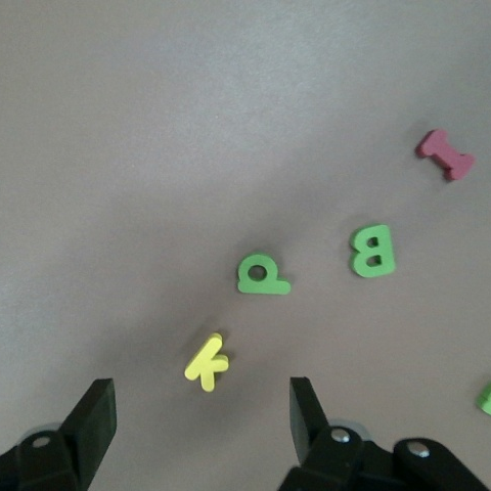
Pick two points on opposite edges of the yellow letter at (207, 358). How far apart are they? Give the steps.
Physical size: about 2.2 cm
Opposite edges: (197, 352), (225, 371)
Apparent size = sqrt((225 - 197)^2 + (371 - 352)^2) = 34 px
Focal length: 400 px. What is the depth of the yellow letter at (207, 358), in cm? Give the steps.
Distance = focal length * physical size / apparent size = 400 * 2.2 / 34 = 25.9 cm
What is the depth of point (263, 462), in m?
0.272
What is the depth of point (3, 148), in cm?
22.9
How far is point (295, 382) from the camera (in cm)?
14.6
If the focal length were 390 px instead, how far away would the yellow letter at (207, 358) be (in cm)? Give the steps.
Distance = focal length * physical size / apparent size = 390 * 2.2 / 34 = 25.2 cm
